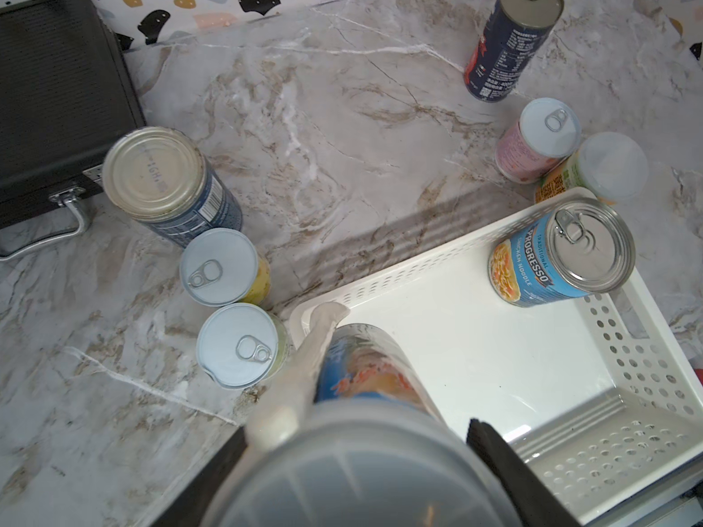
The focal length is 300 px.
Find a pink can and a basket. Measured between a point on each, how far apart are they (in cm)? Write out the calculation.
Pink can: at (544, 137), depth ≈ 35.6 cm
Basket: at (573, 373), depth ≈ 36.1 cm
Difference across the image ≈ 26.4 cm
Depth difference = 36.1 - 35.6 = 0.5 cm
Distance = √(difference across the image² + depth difference²) = √(26.4² + 0.5²) = 26.4 cm
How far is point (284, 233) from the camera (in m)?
0.37
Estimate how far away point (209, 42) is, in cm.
42.1
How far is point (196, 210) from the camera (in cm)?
27.4
